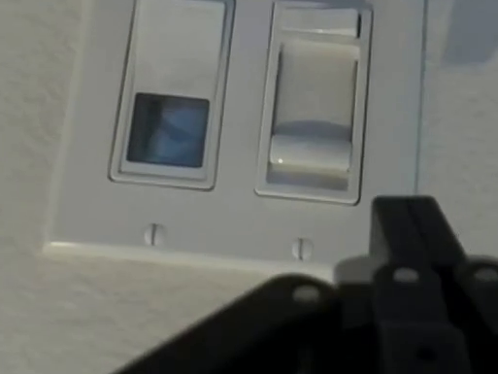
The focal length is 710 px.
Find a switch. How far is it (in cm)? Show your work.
Position in the image: (166, 137)
Opposite edges: (124, 81), (223, 93)
Apparent size = √((223 − 124)² + (93 − 81)²) = 100 px
Actual size ≈ 3.2 cm
Depth = focal length × actual size / apparent size = 710 × 3.2 / 100 = 22.7 cm
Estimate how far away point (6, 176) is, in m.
0.227
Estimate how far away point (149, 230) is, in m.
0.219
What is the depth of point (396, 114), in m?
0.230
